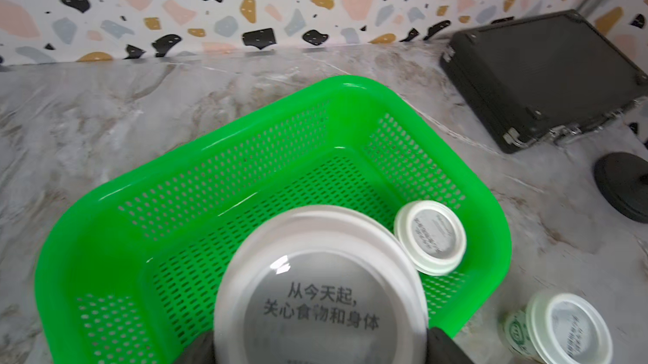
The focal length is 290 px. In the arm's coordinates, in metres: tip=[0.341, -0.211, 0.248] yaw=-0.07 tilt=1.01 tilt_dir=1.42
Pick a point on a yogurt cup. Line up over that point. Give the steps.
Yogurt cup: pixel (319, 326)
Spot straight below the gripper: (321, 343)
Gap right in the picture ≈ -0.002 m
Gap up in the picture ≈ 0.004 m
Picture right, in the arm's axes = (cos(yaw), sin(yaw)) = (cos(-0.07), sin(-0.07)) = (0.998, -0.070)
Picture up, in the arm's axes = (-sin(yaw), cos(yaw)) = (0.070, 0.998)
Move = gap right × picture right + gap up × picture up = -0.002 × (0.998, -0.070) + 0.004 × (0.070, 0.998) = (-0.002, 0.004) m
New position = tip + move = (0.341, -0.211) + (-0.002, 0.004) = (0.339, -0.207) m
Distance to move = √((-0.002)² + 0.004²) = 0.004 m
Lined up before moving (within 0.02 m)? 0.004 < 0.02, so yes
